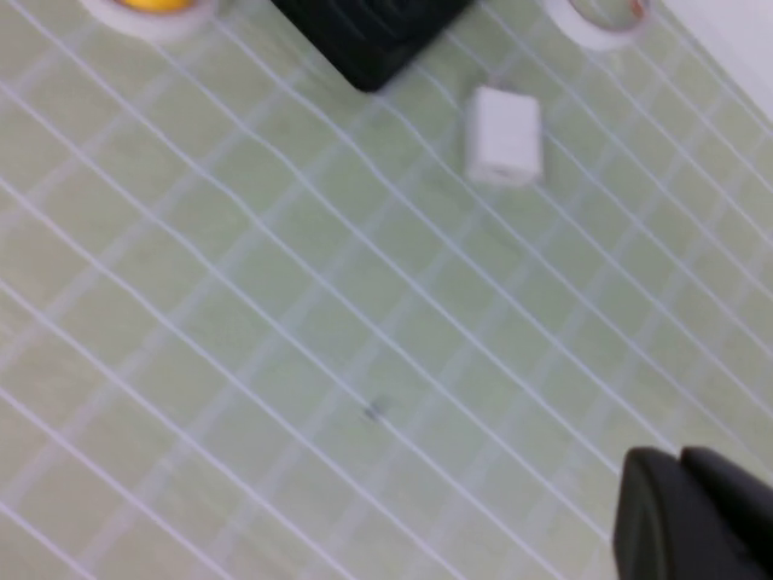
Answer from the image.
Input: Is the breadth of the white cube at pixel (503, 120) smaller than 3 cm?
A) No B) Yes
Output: A) No
